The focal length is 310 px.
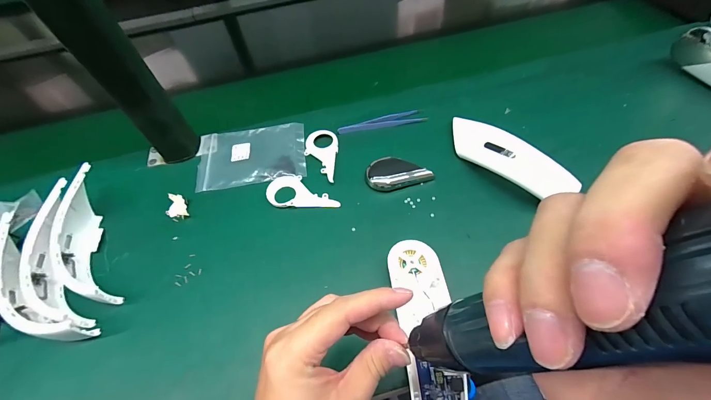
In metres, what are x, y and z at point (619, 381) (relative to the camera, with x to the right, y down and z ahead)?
(0.089, 0.061, 0.105)

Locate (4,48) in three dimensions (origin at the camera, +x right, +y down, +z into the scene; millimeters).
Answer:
(-1301, -562, 1156)

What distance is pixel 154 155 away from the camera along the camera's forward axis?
46.0cm

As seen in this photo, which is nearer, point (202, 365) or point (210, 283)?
point (202, 365)

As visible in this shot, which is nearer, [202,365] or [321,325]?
[321,325]

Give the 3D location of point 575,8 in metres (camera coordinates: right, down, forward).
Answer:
(0.481, -0.419, 0.681)

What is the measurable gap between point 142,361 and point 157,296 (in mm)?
64

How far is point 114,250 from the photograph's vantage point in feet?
1.25

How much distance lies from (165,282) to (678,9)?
939 millimetres

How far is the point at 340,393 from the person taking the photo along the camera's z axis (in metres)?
0.18

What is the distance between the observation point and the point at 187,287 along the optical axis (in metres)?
0.34

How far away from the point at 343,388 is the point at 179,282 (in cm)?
24.7

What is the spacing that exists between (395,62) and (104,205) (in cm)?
49.6

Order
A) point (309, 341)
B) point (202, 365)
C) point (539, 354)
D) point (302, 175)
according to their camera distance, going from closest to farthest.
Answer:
point (539, 354)
point (309, 341)
point (202, 365)
point (302, 175)

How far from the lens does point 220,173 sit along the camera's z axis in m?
0.43

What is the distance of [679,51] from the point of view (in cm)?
46.8

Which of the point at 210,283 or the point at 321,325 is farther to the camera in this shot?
the point at 210,283

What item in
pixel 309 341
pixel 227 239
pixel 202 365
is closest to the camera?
pixel 309 341

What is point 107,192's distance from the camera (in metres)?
0.43

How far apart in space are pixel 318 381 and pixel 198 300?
0.21 meters

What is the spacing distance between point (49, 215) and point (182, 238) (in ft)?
0.47

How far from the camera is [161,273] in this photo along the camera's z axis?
353mm

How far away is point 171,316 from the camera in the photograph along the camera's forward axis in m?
0.33
